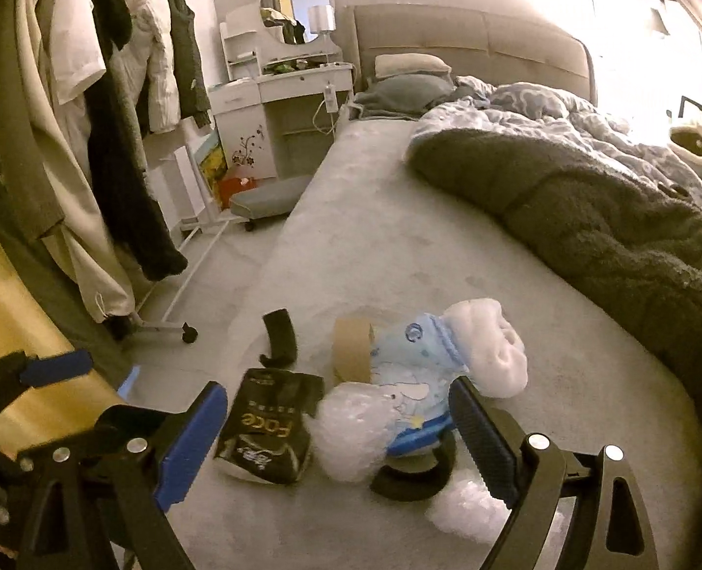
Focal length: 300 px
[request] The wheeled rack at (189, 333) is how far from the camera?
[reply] 794 mm
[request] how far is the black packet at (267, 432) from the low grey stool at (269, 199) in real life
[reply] 1265 mm
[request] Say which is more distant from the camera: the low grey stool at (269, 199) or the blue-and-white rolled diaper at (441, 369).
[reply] The low grey stool
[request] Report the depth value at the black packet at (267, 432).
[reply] 148 mm
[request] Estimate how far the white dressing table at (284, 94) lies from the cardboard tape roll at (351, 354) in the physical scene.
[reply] 1550 mm
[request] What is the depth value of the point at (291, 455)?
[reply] 138 mm
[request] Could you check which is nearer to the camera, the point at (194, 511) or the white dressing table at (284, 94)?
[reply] The point at (194, 511)
